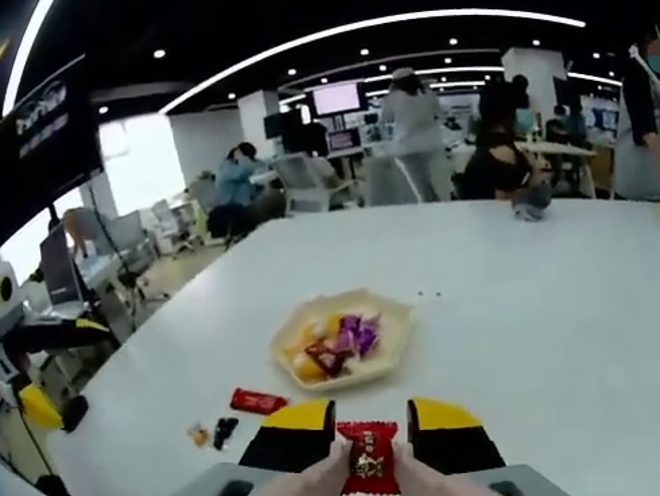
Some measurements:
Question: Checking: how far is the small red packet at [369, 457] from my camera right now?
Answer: The depth is 8.4 cm.

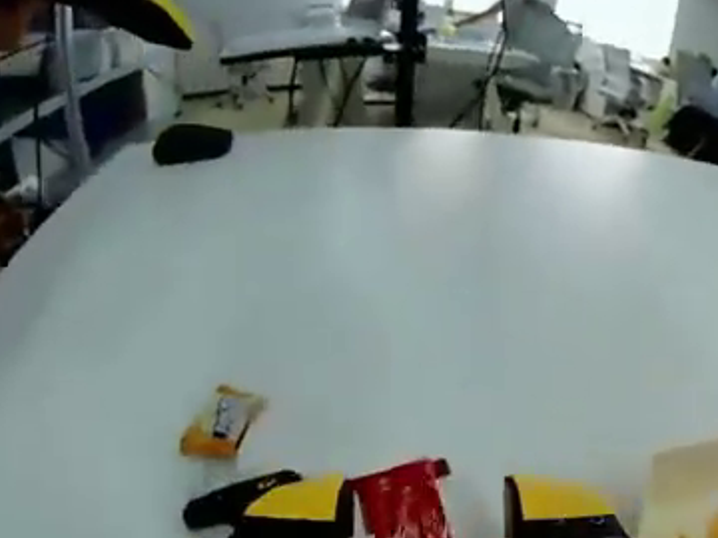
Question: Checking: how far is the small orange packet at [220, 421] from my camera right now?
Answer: The depth is 16.2 cm.

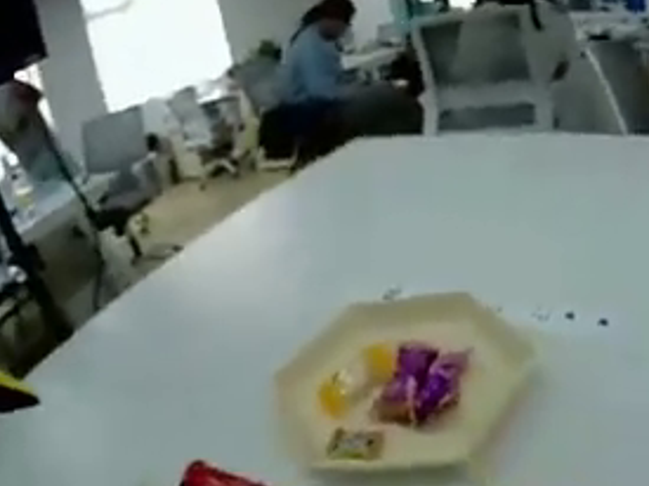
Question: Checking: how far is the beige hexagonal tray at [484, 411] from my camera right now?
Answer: The depth is 34.5 cm.

